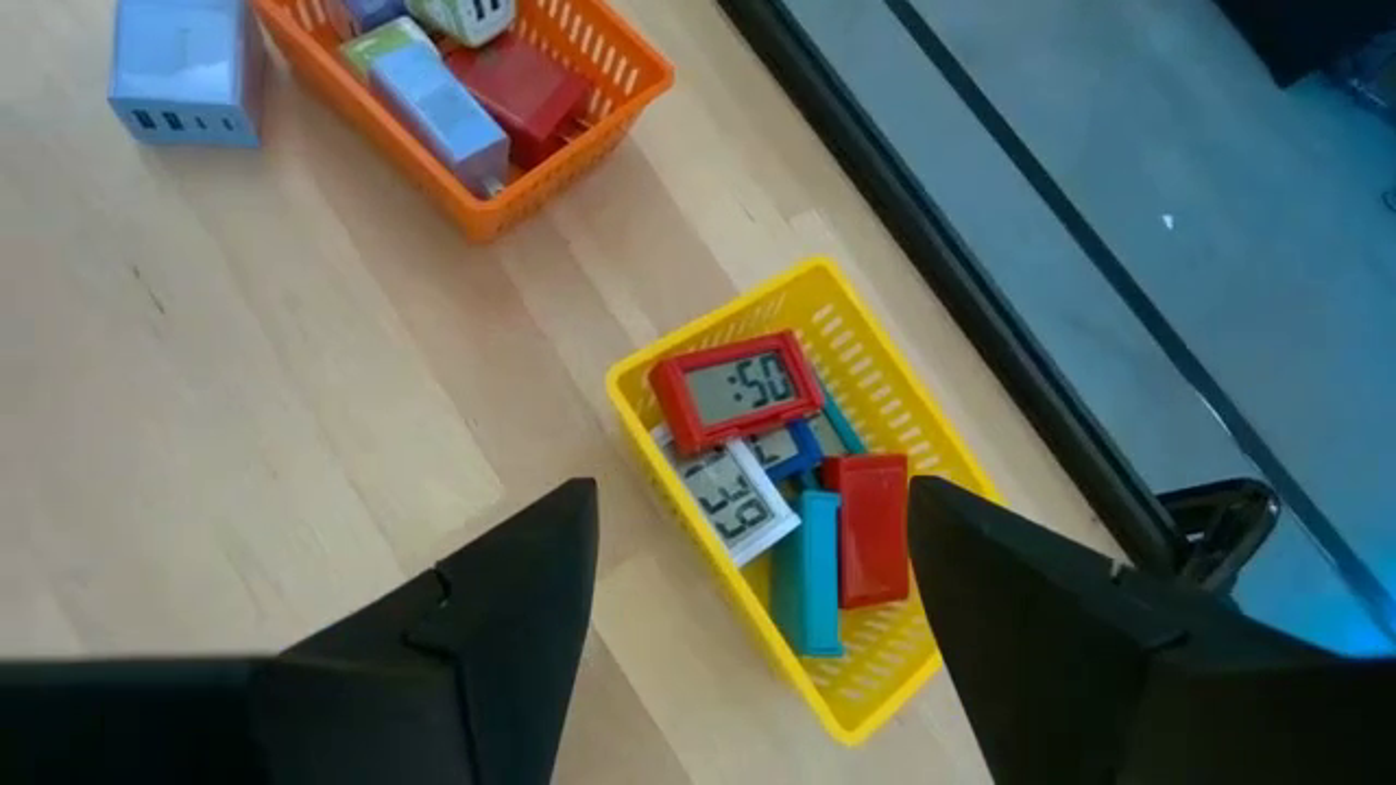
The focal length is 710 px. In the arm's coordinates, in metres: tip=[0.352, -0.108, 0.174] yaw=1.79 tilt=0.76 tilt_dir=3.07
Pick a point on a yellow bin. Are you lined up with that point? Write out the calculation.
Yellow bin: at (856, 687)
Spot straight below the gripper: (598, 597)
Error right in the image ~ 0.091 m
Error up in the image ~ -0.033 m
Image right, in the arm's axes = (cos(yaw), sin(yaw)) = (cos(1.79), sin(1.79)) = (-0.217, 0.976)
Image up, in the arm's axes = (-sin(yaw), cos(yaw)) = (-0.976, -0.217)
Move = error right * image right + error up * image up = 0.091 * (-0.217, 0.976) + (-0.033) * (-0.976, -0.217) = (0.012, 0.096) m
Goal = tip + move = (0.352, -0.108) + (0.012, 0.096) = (0.364, -0.012) m
Distance to move = sqrt(0.012**2 + 0.096**2) = 0.097 m
Lined up (within 0.02 m)? 0.097 >= 0.02, so no
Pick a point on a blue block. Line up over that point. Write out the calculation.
Blue block: at (186, 42)
Spot straight below the gripper: (598, 597)
Error right in the image ~ -0.178 m
Error up in the image ~ 0.205 m
Image right, in the arm's axes = (cos(yaw), sin(yaw)) = (cos(1.79), sin(1.79)) = (-0.217, 0.976)
Image up, in the arm's axes = (-sin(yaw), cos(yaw)) = (-0.976, -0.217)
Move = error right * image right + error up * image up = -0.178 * (-0.217, 0.976) + 0.205 * (-0.976, -0.217) = (-0.161, -0.218) m
Goal = tip + move = (0.352, -0.108) + (-0.161, -0.218) = (0.191, -0.326) m
Distance to move = sqrt((-0.161)**2 + (-0.218)**2) = 0.271 m
Already lined up (within 0.02 m)? 0.271 >= 0.02, so no
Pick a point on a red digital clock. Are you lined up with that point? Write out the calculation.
Red digital clock: at (733, 389)
Spot straight below the gripper: (598, 597)
Error right in the image ~ 0.041 m
Error up in the image ~ 0.074 m
Image right, in the arm's axes = (cos(yaw), sin(yaw)) = (cos(1.79), sin(1.79)) = (-0.217, 0.976)
Image up, in the arm's axes = (-sin(yaw), cos(yaw)) = (-0.976, -0.217)
Move = error right * image right + error up * image up = 0.041 * (-0.217, 0.976) + 0.074 * (-0.976, -0.217) = (-0.081, 0.024) m
Goal = tip + move = (0.352, -0.108) + (-0.081, 0.024) = (0.271, -0.084) m
Distance to move = sqrt((-0.081)**2 + 0.024**2) = 0.084 m
Lined up (within 0.02 m)? 0.084 >= 0.02, so no
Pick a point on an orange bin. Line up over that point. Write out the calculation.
Orange bin: at (627, 57)
Spot straight below the gripper: (598, 597)
Error right in the image ~ -0.005 m, after correcting for the viewing angle (in raw pixels, the point is right of the landing spot)
Error up in the image ~ 0.225 m
Image right, in the arm's axes = (cos(yaw), sin(yaw)) = (cos(1.79), sin(1.79)) = (-0.217, 0.976)
Image up, in the arm's axes = (-sin(yaw), cos(yaw)) = (-0.976, -0.217)
Move = error right * image right + error up * image up = -0.005 * (-0.217, 0.976) + 0.225 * (-0.976, -0.217) = (-0.219, -0.054) m
Goal = tip + move = (0.352, -0.108) + (-0.219, -0.054) = (0.133, -0.162) m
Distance to move = sqrt((-0.219)**2 + (-0.054)**2) = 0.226 m
Already lined up (within 0.02 m)? 0.226 >= 0.02, so no
